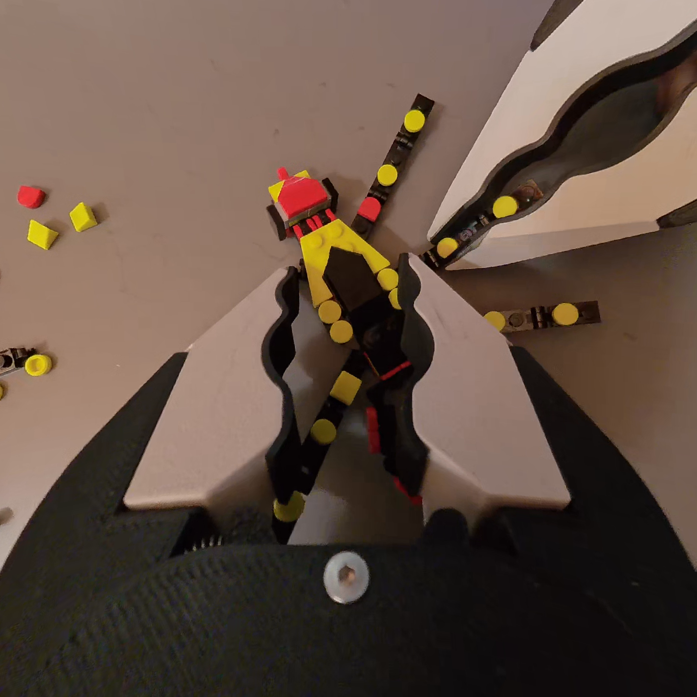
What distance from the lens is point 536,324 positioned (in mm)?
141

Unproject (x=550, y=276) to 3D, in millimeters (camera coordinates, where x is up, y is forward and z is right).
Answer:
(31, 157, 84)

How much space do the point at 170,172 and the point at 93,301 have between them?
60 millimetres

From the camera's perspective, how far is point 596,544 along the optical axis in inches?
2.36

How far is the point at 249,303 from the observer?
111 mm

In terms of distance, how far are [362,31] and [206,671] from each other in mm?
211

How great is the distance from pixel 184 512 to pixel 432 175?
150 millimetres

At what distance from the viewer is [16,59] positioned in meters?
0.15

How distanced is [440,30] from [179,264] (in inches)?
6.05

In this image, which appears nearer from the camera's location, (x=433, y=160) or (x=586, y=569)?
(x=586, y=569)

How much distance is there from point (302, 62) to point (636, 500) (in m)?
0.19

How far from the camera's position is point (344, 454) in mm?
151

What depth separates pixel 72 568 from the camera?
0.06 meters

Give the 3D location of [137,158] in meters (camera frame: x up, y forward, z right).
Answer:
(0.079, 0.153, -0.087)

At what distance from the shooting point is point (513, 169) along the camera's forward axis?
0.12m

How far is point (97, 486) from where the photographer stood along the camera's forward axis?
0.222ft

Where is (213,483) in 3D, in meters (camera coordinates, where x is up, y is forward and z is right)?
(-0.022, 0.068, -0.023)

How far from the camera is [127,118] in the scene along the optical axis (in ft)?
0.51

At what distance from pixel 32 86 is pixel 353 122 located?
135 mm
